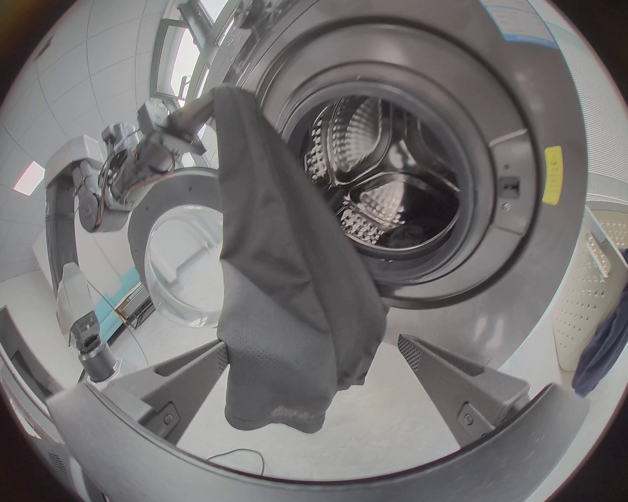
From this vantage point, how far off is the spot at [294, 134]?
Around 23.1 cm.
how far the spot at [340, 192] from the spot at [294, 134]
Around 36.6 cm.
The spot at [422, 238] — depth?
Around 35.2 cm.
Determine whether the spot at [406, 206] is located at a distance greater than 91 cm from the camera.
Nope.
